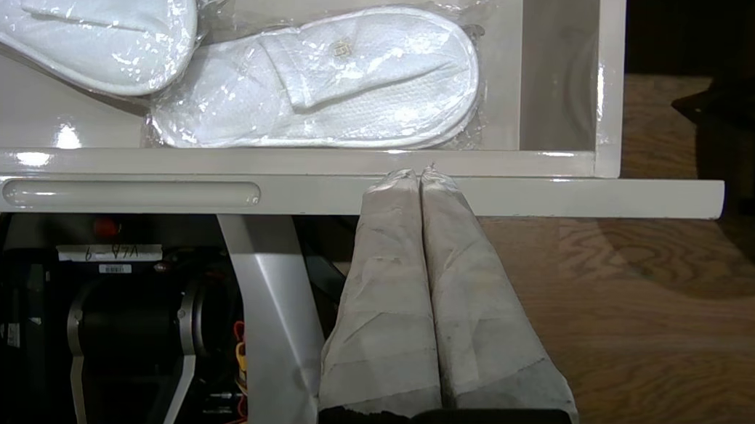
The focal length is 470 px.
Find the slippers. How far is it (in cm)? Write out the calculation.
Location: (317, 80)
Edges: (183, 76), (479, 77)
Apparent size = √((479 − 183)² + (77 − 76)²) = 296 px
Physical size ≈ 23.4 cm
Distance = focal length × physical size ÷ apparent size = 470 × 23.4 ÷ 296 = 37.2 cm
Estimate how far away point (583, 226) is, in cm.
80.4
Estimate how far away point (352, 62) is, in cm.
36.2
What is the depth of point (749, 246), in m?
0.81
